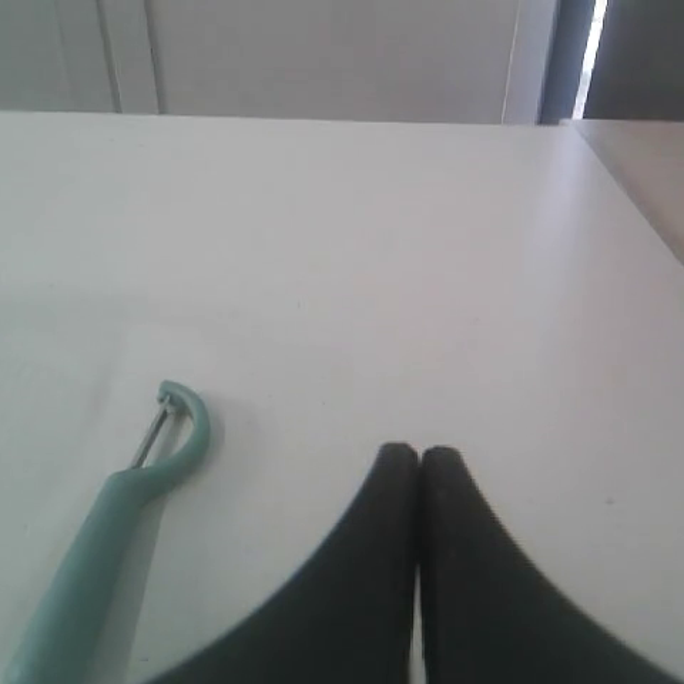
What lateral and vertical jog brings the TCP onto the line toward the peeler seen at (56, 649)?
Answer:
Left: 4.7 inches, down: 4.6 inches.
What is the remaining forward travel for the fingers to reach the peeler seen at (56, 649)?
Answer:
~3.2 inches.
